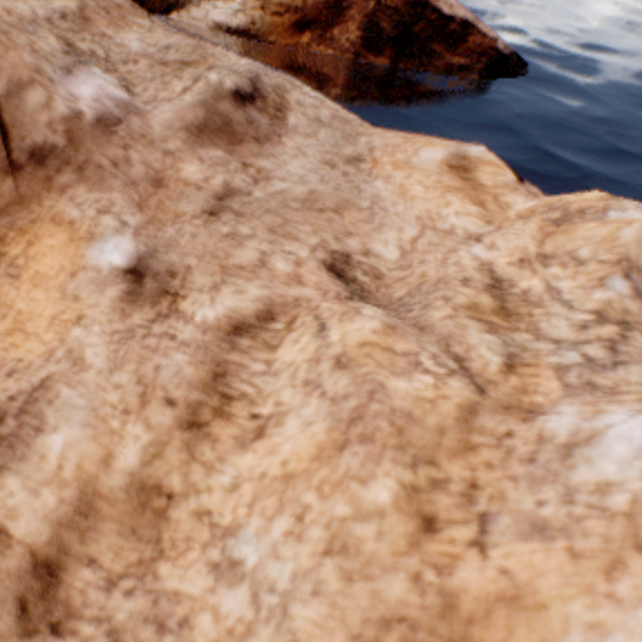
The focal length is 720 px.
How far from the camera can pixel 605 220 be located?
37.8ft

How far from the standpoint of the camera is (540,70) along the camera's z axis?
150 feet

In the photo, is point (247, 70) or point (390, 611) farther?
point (247, 70)

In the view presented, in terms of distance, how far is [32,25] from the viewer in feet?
36.7

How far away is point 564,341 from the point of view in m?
9.98

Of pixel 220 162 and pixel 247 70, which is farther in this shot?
pixel 247 70

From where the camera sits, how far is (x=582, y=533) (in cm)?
758

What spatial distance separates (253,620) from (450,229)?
6963 mm

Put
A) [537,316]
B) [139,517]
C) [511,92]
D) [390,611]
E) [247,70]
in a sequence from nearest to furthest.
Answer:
[390,611] → [139,517] → [537,316] → [247,70] → [511,92]

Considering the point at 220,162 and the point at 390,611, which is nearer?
the point at 390,611

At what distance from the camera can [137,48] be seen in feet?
42.4

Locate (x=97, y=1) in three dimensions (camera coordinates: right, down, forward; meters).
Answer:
(-4.44, -6.33, 13.36)

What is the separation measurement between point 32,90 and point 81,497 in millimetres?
6351

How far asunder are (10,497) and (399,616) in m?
4.26

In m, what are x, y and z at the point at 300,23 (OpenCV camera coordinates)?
(-1.31, -16.37, 38.99)

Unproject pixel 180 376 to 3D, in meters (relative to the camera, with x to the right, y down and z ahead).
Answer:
(-1.86, 0.71, 9.09)

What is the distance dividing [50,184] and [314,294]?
435 centimetres

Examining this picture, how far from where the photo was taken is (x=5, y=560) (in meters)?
7.08

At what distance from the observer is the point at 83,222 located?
33.4ft

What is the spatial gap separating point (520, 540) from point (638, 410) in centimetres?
218

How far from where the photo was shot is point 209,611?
7.35 metres

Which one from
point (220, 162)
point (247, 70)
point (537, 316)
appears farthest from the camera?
point (247, 70)

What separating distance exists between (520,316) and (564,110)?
111 ft
